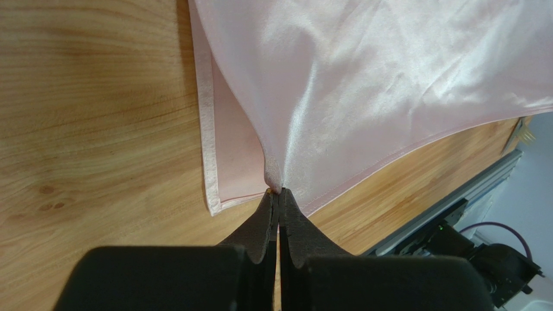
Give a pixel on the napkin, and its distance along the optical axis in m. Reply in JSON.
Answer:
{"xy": [363, 77], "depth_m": 0.217}

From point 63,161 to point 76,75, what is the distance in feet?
0.143

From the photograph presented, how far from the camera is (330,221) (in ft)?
1.014

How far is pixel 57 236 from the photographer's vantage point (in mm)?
152

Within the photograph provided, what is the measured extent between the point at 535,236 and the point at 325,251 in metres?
0.897

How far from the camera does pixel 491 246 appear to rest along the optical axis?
17.92 inches

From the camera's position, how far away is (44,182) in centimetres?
13.5

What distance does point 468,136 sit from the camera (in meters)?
0.402

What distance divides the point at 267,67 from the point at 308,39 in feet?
0.103

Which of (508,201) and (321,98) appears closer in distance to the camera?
(321,98)

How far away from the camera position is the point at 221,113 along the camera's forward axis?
168 mm

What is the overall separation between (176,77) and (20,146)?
0.074m

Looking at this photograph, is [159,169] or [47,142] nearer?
[47,142]

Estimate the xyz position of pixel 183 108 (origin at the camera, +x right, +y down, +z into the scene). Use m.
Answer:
(-0.053, -0.028, 0.154)

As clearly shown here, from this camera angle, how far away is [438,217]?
50.8 centimetres

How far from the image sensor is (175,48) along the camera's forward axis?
0.136m

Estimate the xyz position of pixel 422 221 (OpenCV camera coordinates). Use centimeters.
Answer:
(24.6, 11.0, 48.3)

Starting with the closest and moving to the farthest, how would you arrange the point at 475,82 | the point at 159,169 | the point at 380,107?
the point at 159,169 → the point at 380,107 → the point at 475,82
